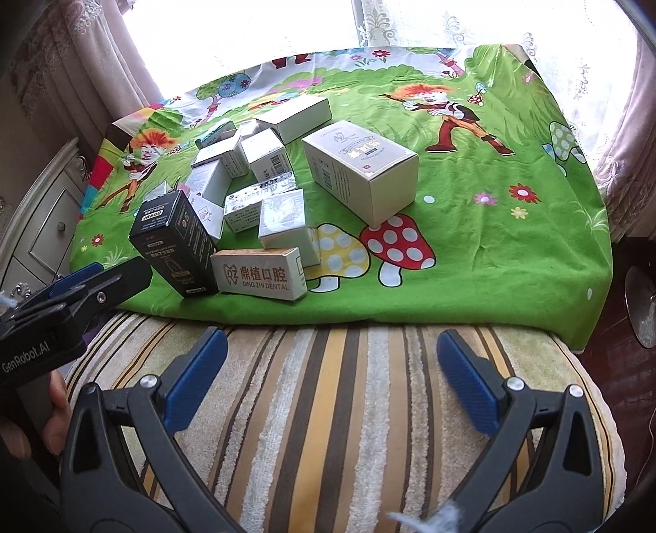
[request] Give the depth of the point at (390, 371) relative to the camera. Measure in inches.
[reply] 4.5 inches.
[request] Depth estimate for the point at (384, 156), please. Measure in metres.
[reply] 0.176 metres.
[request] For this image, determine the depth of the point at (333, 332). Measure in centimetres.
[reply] 14.7 centimetres.
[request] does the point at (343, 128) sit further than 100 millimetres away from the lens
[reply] Yes.
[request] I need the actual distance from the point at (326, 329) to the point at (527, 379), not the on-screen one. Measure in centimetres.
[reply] 12.6 centimetres.
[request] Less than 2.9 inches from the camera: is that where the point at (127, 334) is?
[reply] No.
